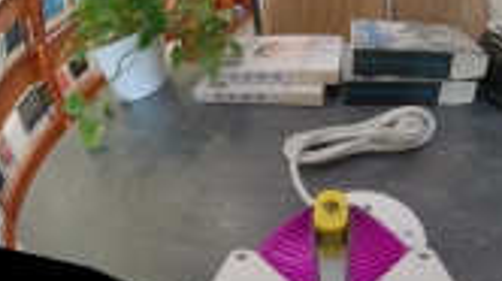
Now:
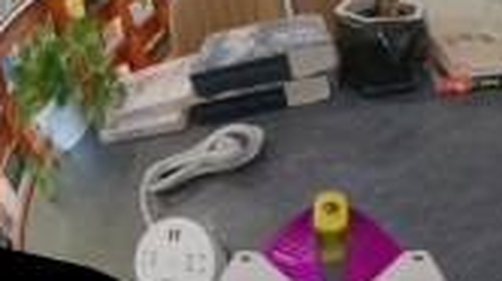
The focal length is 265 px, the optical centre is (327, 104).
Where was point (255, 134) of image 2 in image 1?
[431, 120]
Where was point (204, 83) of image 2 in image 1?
[366, 61]
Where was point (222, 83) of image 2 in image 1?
[384, 66]
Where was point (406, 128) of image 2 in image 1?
out of view
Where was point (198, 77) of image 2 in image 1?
[363, 53]
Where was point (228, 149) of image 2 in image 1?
[412, 128]
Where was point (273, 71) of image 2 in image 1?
[436, 67]
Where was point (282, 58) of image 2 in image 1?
[448, 57]
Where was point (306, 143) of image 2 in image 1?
[463, 138]
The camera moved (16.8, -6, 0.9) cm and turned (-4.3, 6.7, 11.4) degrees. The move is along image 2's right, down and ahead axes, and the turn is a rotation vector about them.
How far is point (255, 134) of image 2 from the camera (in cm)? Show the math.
Same point in image 1: (431, 120)
Lens distortion: too large to triangulate
Estimated depth: about 29.6 cm
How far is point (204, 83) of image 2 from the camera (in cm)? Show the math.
Same point in image 1: (366, 61)
Lens distortion: too large to triangulate
Estimated depth: about 33.6 cm
